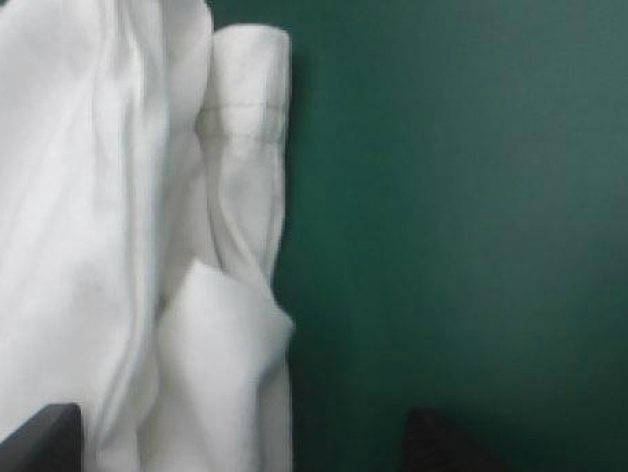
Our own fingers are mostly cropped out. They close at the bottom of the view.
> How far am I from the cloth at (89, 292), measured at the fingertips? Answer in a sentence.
Measured from the fingertips, the cloth is 1.6 in away.
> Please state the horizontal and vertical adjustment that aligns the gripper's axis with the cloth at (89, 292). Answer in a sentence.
To line the gripper up with the cloth at (89, 292) in its own frame, it should move 1.1 in to the left and 1.1 in up.
